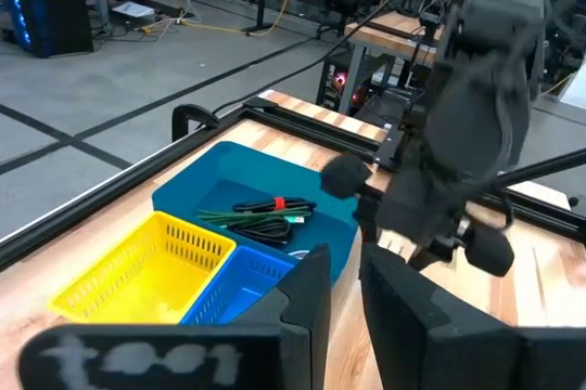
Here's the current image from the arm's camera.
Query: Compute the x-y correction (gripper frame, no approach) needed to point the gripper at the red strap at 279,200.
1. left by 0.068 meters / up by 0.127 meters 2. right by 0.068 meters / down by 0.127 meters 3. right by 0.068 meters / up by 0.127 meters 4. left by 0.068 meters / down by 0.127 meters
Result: 4.
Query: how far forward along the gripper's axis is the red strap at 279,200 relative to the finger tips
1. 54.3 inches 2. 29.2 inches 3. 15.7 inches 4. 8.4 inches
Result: 3.
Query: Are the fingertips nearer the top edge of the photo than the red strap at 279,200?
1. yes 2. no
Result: 2.
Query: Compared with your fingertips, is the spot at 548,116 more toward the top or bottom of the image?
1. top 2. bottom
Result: 1.
